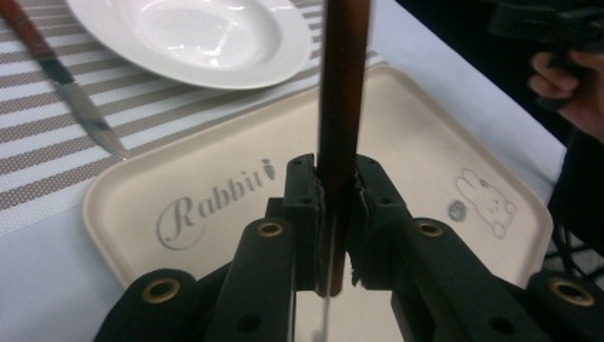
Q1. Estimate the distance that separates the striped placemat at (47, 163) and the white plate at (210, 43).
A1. about 177mm

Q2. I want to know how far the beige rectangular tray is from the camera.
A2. about 208mm

